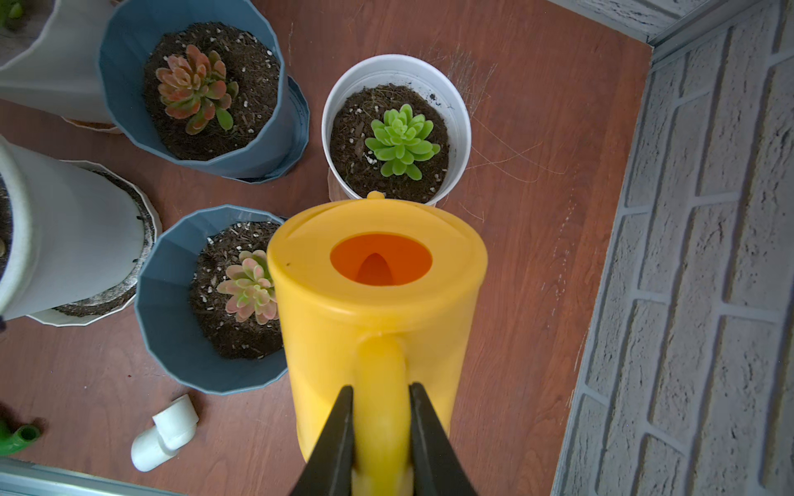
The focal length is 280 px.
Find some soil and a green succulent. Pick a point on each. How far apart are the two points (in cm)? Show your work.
Soil: pixel (252, 67), depth: about 25.2 cm
Green succulent: pixel (398, 143), depth: about 24.6 cm
Offset in the image plane: about 14.7 cm
Depth offset = 25.2 - 24.6 = 0.6 cm
Straight-line distance = sqrt(offset in the image plane^2 + depth offset^2) = sqrt(14.7^2 + 0.6^2) = 14.7 cm
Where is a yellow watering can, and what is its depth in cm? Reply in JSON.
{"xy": [387, 319], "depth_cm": 8.1}
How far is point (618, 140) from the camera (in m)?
0.40
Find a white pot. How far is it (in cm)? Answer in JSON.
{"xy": [401, 69], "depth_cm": 25.5}
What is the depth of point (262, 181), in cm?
33.1
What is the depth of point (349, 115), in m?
0.26
